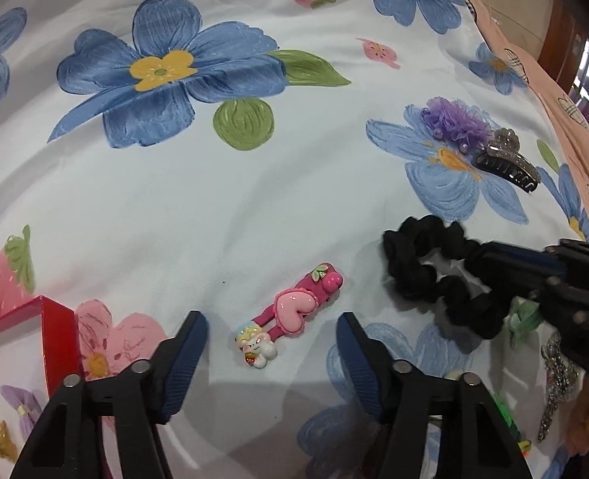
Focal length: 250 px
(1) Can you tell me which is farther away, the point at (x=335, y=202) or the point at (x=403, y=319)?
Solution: The point at (x=335, y=202)
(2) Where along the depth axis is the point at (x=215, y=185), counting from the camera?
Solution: 149 millimeters
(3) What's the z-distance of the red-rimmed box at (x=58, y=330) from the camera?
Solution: 84 millimeters
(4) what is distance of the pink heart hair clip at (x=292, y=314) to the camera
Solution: 109 millimeters
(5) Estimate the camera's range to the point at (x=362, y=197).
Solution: 154 millimeters
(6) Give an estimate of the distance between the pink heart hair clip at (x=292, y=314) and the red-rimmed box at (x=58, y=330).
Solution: 127 millimeters
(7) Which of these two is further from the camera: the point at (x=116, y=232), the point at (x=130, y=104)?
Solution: The point at (x=130, y=104)
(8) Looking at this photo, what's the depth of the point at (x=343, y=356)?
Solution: 101 millimeters
